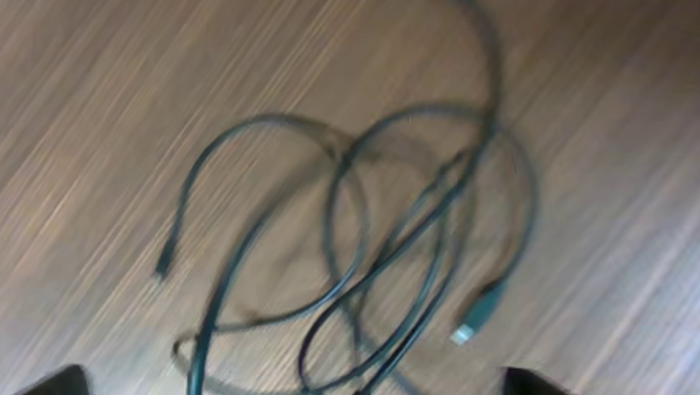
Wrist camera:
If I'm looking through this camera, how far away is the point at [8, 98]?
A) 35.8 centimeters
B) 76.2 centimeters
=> A) 35.8 centimeters
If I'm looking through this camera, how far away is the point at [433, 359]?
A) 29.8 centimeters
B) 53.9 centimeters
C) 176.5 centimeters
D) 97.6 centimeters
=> A) 29.8 centimeters
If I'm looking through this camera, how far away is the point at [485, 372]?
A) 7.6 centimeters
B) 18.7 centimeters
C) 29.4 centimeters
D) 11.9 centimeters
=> C) 29.4 centimeters
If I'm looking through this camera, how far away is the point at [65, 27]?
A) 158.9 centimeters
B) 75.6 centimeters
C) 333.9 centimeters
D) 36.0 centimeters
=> D) 36.0 centimeters
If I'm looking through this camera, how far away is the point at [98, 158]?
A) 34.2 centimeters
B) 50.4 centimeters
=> A) 34.2 centimeters
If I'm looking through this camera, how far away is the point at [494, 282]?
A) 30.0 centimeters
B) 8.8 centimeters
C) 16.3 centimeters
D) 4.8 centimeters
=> A) 30.0 centimeters
